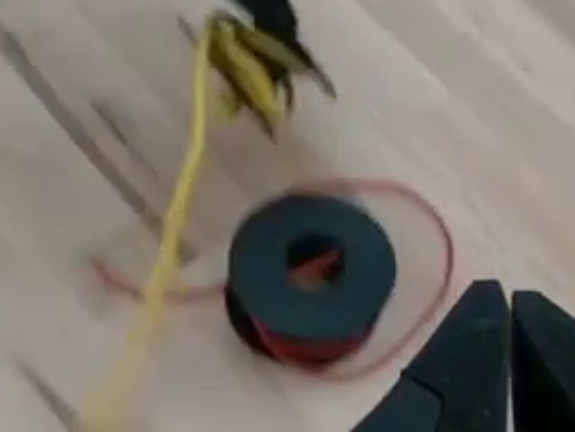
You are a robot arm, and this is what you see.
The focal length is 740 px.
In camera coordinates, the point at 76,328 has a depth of 0.314 metres.
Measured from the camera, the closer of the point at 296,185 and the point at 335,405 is the point at 335,405.
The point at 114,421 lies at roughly 0.297 metres from the camera.
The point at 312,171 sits 0.364 metres from the camera.
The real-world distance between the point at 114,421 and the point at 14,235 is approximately 0.091 metres.
